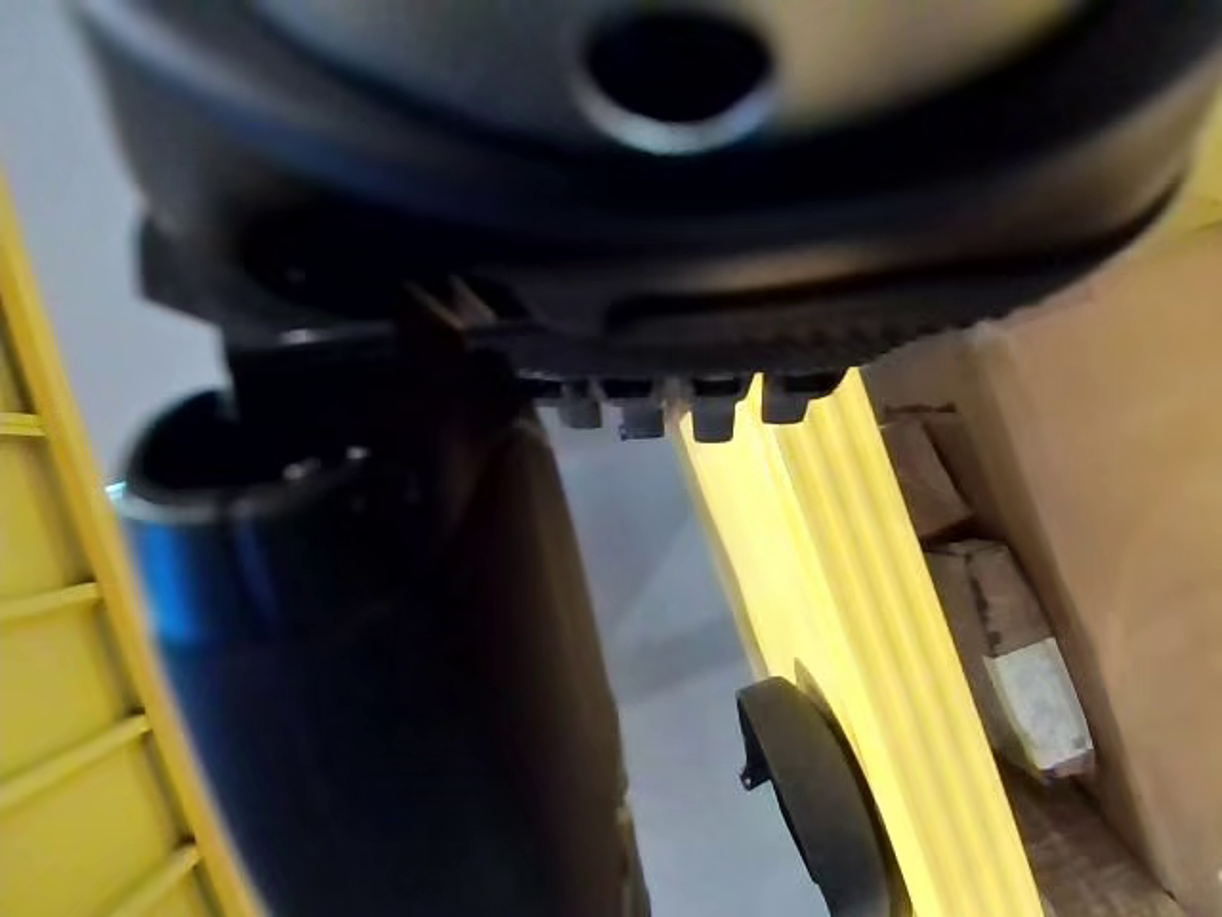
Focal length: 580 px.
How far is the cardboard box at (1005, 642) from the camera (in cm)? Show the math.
Physical size ≈ 20.6 cm
Opposite edges: (970, 541), (1053, 777)
Apparent size = √((1053 - 970)² + (777 - 541)²) = 250 px
Distance from the camera = focal length · physical size / apparent size = 580 · 20.6 / 250 = 47.8 cm
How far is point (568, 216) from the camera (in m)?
0.050
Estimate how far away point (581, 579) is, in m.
0.069
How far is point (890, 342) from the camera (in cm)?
6.6
